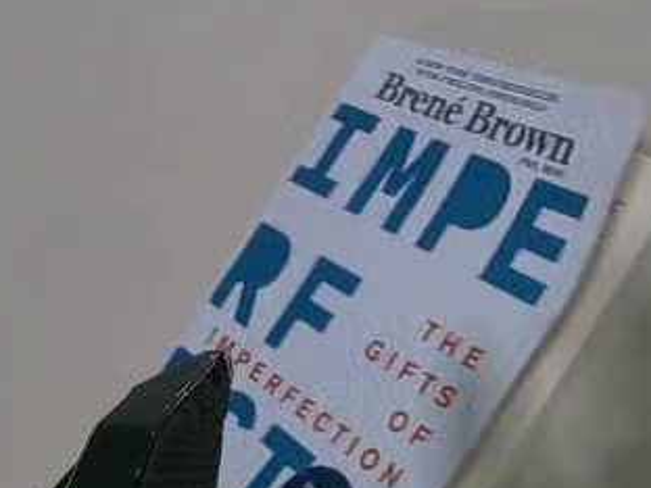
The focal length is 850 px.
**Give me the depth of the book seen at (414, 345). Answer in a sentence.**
The book seen at (414, 345) appears at a camera distance of 27.8 centimetres.

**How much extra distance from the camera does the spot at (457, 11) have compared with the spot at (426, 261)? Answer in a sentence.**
The front-to-back separation from the spot at (426, 261) back to the spot at (457, 11) is 7.1 centimetres.

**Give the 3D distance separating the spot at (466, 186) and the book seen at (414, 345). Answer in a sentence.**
A string stretched from the spot at (466, 186) to the book seen at (414, 345) would measure 5.8 centimetres.

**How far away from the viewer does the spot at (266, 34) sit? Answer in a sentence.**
The picture puts the spot at (266, 34) at a depth of 40.7 centimetres.

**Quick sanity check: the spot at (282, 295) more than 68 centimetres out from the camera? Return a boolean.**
False

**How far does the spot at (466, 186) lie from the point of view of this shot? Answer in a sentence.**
The estimated depth of the spot at (466, 186) from the camera is 29.0 centimetres.

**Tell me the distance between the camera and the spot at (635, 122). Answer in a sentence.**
The spot at (635, 122) sits 28.4 centimetres from the camera.

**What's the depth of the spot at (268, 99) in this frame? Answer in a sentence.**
The depth of the spot at (268, 99) is 38.3 centimetres.

